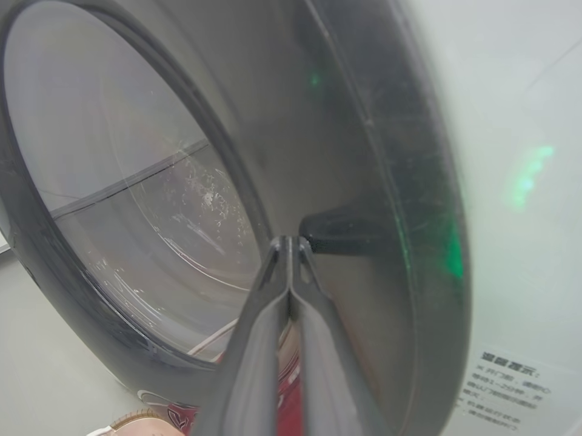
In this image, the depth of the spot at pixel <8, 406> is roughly 48.2 cm.
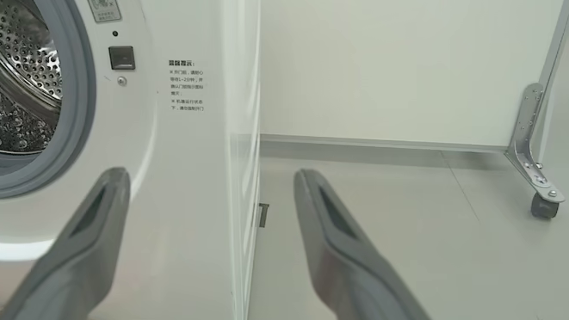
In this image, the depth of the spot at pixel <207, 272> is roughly 42.9 cm.
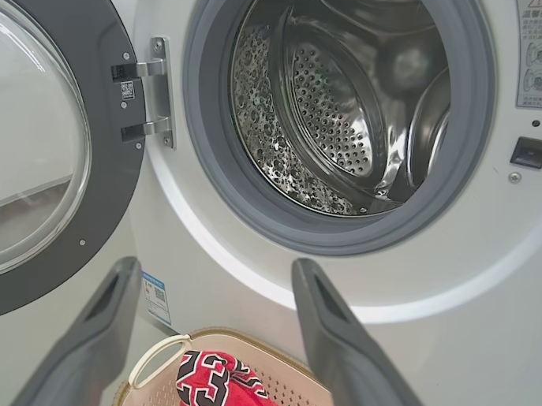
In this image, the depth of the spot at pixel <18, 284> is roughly 39.5 cm.
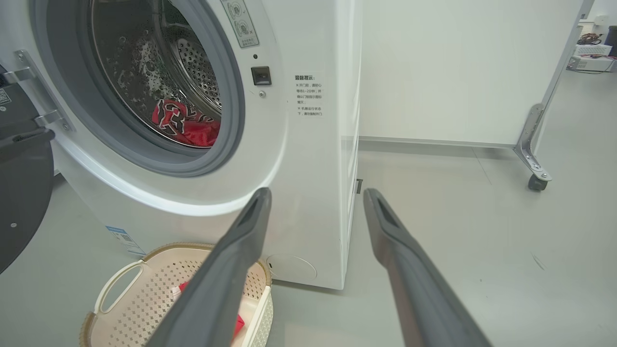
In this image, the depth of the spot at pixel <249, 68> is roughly 26.1 cm.
